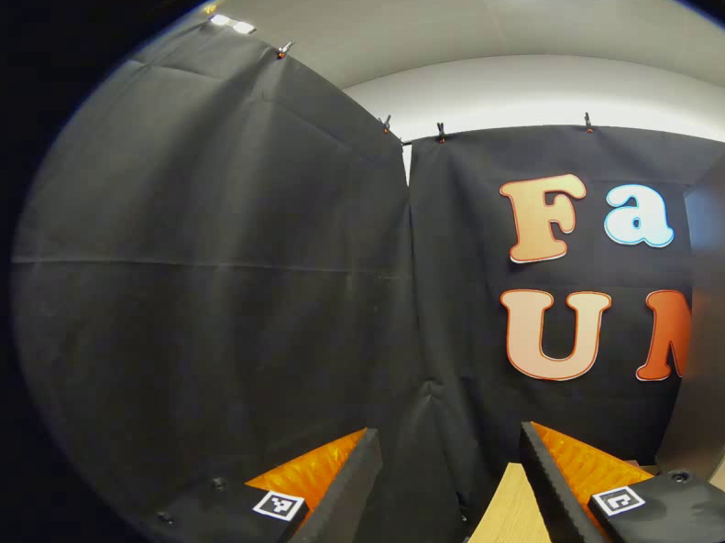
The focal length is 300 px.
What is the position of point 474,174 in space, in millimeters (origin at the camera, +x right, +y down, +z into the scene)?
(372, -401, 933)

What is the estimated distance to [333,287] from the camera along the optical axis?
26.60 inches

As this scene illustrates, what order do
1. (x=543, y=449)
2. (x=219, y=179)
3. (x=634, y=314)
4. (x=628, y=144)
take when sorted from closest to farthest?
(x=543, y=449) < (x=219, y=179) < (x=634, y=314) < (x=628, y=144)

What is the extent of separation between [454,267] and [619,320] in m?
0.563

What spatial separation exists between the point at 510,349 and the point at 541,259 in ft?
1.101

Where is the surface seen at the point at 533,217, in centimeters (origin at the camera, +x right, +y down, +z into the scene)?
(52.6, -20.9, 79.6)

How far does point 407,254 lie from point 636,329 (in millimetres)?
765

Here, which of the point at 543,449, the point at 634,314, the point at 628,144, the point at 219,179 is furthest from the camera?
the point at 628,144

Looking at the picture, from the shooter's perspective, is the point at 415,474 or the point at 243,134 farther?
the point at 415,474

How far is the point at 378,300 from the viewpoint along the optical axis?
79.3cm

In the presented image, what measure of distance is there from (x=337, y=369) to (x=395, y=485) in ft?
1.635

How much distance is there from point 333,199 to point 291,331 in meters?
0.367

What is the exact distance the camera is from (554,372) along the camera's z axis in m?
0.687

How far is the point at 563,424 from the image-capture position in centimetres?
63.8

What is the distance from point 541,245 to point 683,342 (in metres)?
0.573

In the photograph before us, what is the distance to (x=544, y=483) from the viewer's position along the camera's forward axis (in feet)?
0.219

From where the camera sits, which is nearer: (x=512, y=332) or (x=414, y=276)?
(x=512, y=332)

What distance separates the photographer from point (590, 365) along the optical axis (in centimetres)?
61.4

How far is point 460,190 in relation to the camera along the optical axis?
0.962 meters

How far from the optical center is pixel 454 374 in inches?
34.33

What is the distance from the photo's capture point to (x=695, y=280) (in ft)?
1.139

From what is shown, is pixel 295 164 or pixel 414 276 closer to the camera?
pixel 295 164

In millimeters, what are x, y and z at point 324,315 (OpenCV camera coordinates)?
(-86, 108, 643)
